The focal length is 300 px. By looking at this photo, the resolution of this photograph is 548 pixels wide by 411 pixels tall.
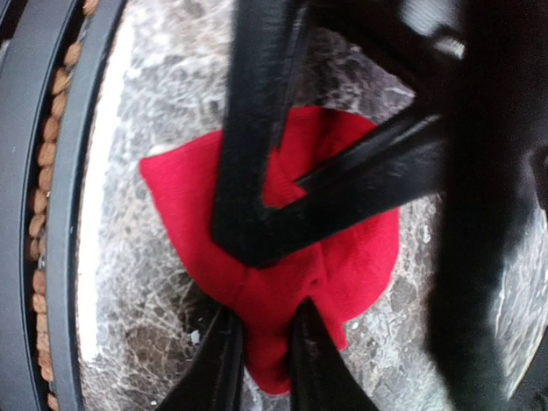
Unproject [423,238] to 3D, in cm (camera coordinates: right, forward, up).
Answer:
(6.8, 12.4, -1.5)

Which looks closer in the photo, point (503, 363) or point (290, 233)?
point (290, 233)

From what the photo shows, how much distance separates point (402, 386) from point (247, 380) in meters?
0.09

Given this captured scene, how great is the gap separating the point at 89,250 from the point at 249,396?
8.0 cm

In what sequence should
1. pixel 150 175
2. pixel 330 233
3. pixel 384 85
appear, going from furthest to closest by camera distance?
1. pixel 384 85
2. pixel 150 175
3. pixel 330 233

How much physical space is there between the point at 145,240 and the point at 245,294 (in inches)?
1.39

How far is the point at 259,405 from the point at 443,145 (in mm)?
113

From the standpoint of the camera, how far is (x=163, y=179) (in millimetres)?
85

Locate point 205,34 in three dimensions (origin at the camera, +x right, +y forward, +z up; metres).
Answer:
(-0.023, 0.088, 0.058)

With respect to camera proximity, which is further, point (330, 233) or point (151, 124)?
point (151, 124)

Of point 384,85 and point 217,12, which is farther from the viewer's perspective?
point 384,85

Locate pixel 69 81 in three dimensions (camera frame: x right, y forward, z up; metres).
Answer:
(-0.065, 0.076, 0.040)

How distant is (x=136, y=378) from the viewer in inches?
3.42

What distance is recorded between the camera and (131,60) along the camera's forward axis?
0.08m

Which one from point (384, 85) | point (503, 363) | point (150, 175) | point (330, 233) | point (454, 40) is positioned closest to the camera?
point (454, 40)

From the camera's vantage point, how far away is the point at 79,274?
80 mm

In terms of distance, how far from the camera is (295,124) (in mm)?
98

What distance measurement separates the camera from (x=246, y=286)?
3.27 inches

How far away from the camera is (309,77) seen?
10.1cm

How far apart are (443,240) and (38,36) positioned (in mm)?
187

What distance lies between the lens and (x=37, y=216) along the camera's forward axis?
0.08 meters

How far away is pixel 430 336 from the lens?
0.13 m
